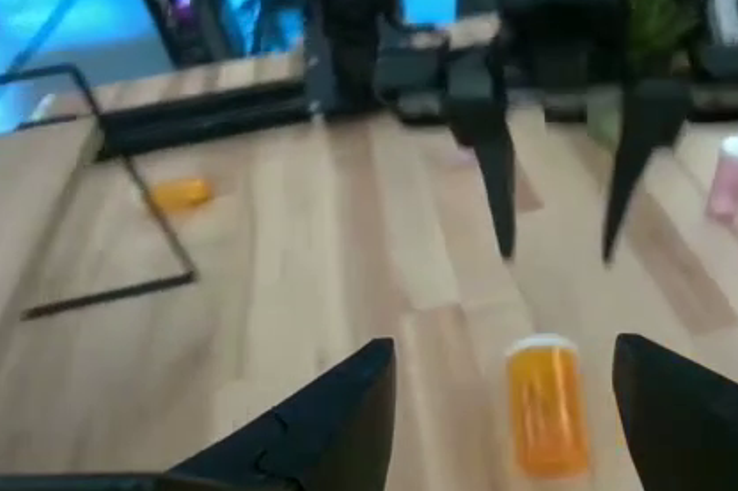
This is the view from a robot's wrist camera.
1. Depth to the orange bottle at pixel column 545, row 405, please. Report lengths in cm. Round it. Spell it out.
thirty-one centimetres
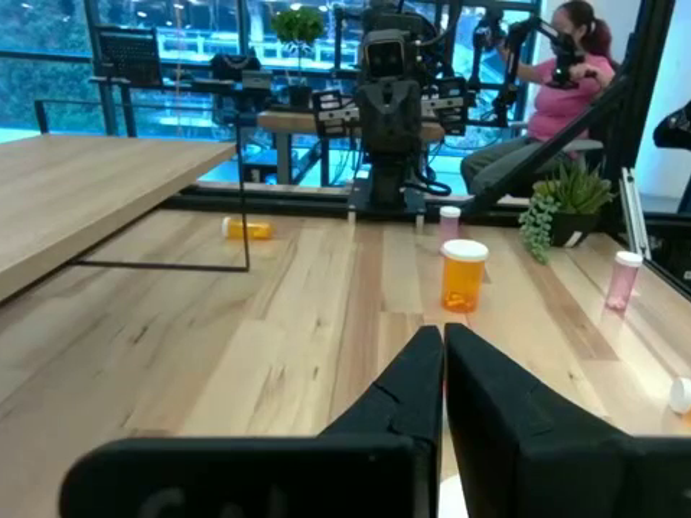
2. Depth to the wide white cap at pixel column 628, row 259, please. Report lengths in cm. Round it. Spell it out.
fifty centimetres
